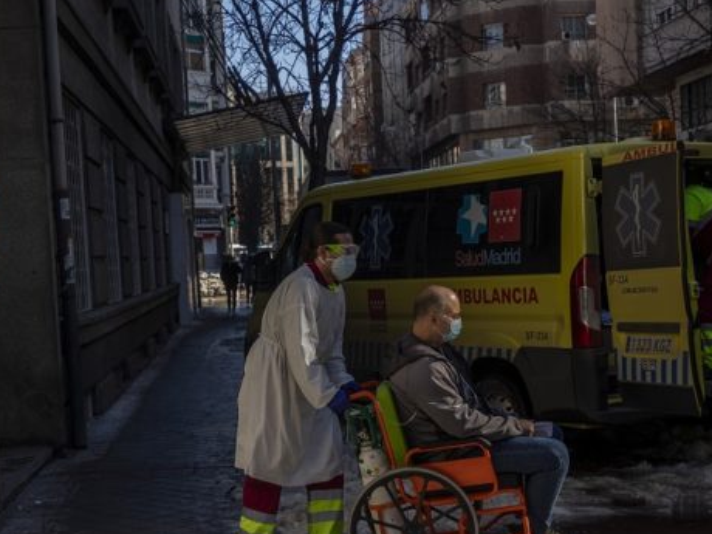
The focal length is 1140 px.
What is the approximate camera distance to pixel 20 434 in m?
10.0

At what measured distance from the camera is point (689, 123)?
3043 cm

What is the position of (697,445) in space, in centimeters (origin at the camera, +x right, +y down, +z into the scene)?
(271, 141, 902)

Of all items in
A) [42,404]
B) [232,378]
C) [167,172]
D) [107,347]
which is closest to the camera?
[42,404]

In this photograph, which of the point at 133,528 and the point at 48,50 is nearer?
the point at 133,528

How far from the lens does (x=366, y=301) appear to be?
10.2 meters

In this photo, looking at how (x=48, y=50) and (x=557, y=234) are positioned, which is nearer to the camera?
(x=557, y=234)

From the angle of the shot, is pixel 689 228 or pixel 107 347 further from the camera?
pixel 107 347

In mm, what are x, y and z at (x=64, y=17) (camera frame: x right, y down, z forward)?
(-2887, -2464, 11395)

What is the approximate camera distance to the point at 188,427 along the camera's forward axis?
37.4 feet

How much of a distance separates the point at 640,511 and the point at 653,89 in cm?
2600

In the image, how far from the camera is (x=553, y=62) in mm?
52719

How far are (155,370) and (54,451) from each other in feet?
26.1

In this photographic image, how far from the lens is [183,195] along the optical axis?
32554mm

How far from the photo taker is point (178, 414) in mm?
12518

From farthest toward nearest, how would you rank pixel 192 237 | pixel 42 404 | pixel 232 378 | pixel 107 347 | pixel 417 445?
pixel 192 237, pixel 232 378, pixel 107 347, pixel 42 404, pixel 417 445

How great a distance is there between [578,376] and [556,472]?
244 centimetres

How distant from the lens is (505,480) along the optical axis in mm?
5658

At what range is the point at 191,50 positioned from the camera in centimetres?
5486

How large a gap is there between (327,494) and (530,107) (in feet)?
161

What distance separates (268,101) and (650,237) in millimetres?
11879

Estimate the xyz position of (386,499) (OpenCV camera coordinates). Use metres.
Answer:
(0.15, 1.14, 5.57)

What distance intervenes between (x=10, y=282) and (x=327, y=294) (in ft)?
16.3
